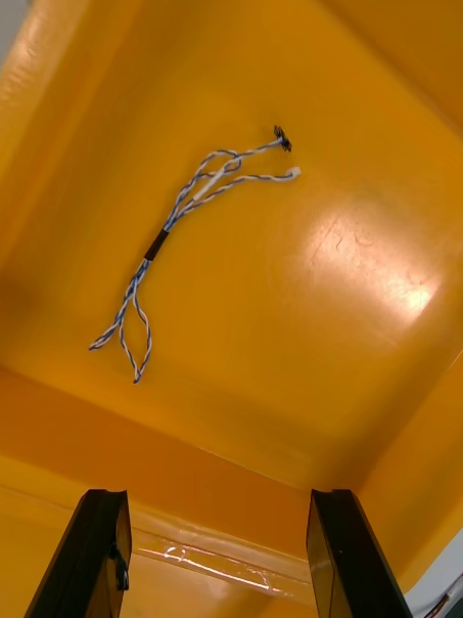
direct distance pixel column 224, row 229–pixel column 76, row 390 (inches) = 5.3
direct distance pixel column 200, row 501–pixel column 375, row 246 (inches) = 7.5
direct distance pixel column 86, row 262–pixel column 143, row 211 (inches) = 1.7
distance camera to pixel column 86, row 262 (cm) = 22.4
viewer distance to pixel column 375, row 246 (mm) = 261
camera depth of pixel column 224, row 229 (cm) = 23.6
